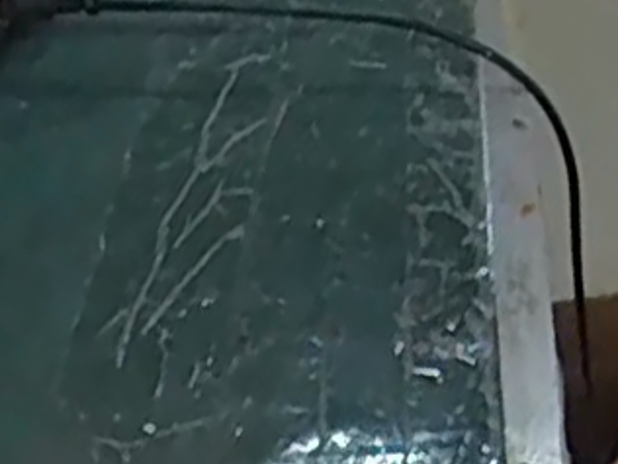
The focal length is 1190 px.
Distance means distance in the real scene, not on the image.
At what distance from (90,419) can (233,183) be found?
128 millimetres

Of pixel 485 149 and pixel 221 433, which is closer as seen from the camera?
pixel 221 433

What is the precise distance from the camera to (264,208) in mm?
494

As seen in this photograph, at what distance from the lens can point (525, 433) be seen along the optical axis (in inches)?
15.68

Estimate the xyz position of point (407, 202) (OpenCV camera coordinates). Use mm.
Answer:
(41, -12, 488)

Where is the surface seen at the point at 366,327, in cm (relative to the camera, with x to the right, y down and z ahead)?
(2.1, 3.5, 44.1)

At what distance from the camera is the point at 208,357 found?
439 millimetres

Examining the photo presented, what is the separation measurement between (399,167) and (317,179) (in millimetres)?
35

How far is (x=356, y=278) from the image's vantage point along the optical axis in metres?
0.459

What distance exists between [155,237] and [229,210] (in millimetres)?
33

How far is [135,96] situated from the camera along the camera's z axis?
553 millimetres

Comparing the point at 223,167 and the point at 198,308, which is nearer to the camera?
the point at 198,308

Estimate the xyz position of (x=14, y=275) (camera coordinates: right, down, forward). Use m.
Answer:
(-0.115, 0.017, 0.471)

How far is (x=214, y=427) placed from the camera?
41.6 cm

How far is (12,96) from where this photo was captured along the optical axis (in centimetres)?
55.8

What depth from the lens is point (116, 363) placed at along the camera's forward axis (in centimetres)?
44.2

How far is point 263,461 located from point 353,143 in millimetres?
165

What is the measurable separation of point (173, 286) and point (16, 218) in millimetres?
78

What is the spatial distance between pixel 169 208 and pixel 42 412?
0.353ft

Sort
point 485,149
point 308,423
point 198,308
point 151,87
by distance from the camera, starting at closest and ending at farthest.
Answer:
1. point 308,423
2. point 198,308
3. point 485,149
4. point 151,87

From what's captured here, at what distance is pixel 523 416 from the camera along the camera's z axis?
15.84 inches

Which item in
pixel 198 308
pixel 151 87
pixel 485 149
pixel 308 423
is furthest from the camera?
pixel 151 87

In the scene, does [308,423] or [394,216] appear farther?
[394,216]
